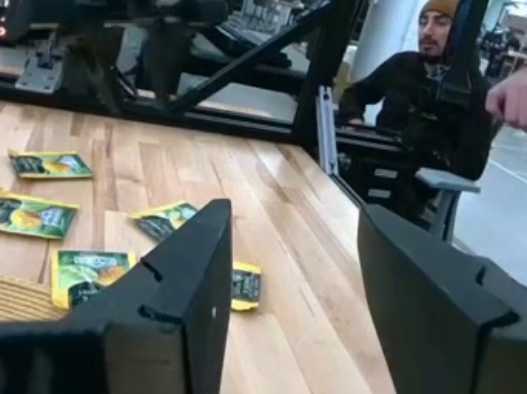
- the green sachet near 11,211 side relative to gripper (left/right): left
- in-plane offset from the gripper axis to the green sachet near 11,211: left: 23.0 centimetres and down: 15.8 centimetres
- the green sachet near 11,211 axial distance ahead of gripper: 29.6 centimetres
